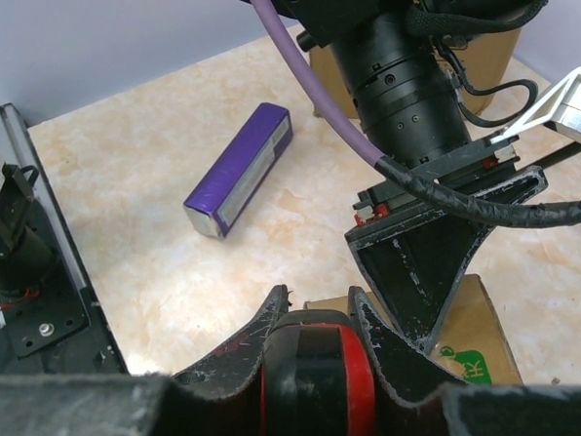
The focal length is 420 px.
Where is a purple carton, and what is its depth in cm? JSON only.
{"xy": [220, 195], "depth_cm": 47.1}
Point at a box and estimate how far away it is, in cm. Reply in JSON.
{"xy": [470, 351], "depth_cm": 23.4}
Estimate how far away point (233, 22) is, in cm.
73.4
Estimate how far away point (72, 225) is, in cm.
50.9
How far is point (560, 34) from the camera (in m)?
0.642
